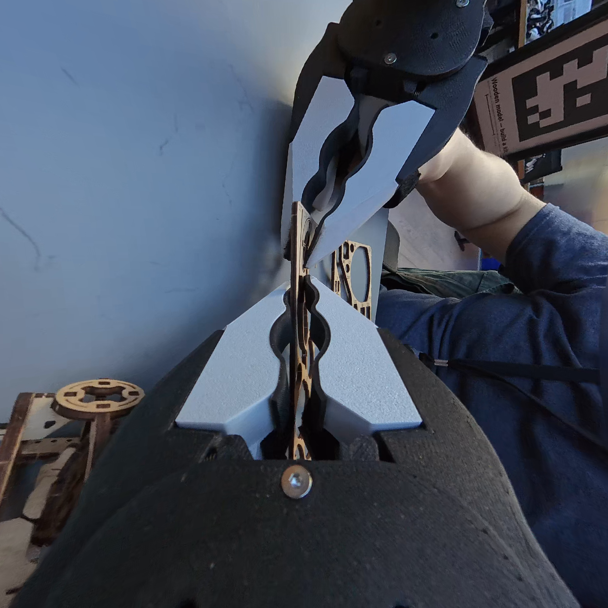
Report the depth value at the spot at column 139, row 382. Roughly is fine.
~11 cm
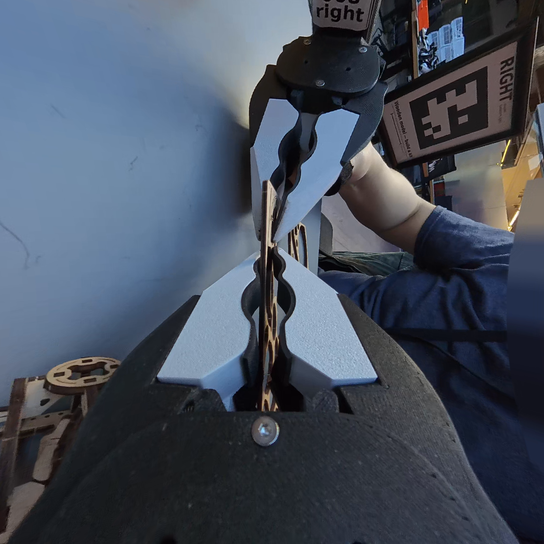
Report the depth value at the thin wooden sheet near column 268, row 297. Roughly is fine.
~13 cm
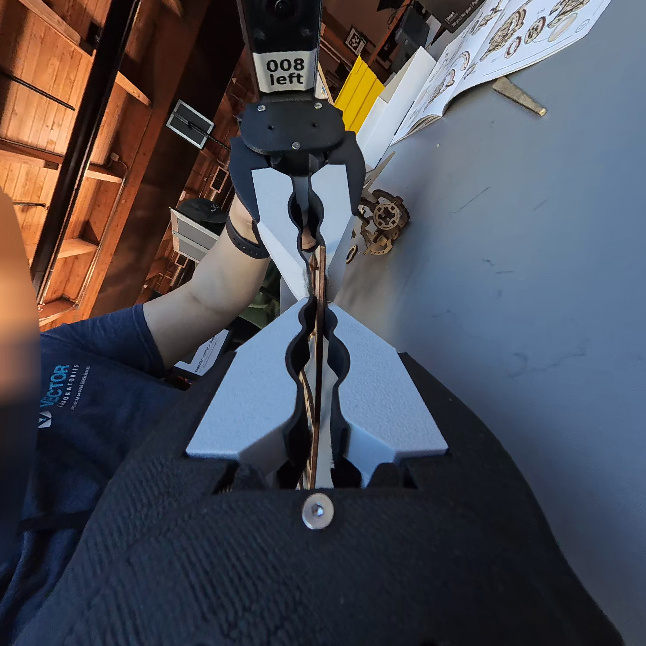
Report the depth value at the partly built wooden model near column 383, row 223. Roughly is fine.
~22 cm
